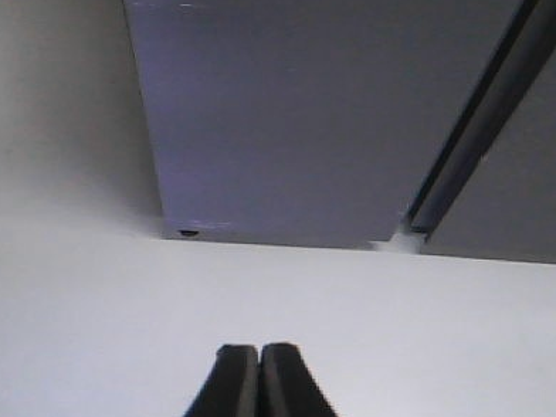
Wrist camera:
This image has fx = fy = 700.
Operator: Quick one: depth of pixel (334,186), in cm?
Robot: 99.8
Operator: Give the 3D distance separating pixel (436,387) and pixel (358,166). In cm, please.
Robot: 39.6
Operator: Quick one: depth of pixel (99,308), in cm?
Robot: 112.4
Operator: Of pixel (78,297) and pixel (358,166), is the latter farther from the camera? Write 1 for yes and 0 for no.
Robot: 0
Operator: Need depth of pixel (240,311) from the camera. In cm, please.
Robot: 113.2
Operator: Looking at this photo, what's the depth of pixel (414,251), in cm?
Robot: 119.8
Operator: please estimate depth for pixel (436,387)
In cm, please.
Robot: 110.1
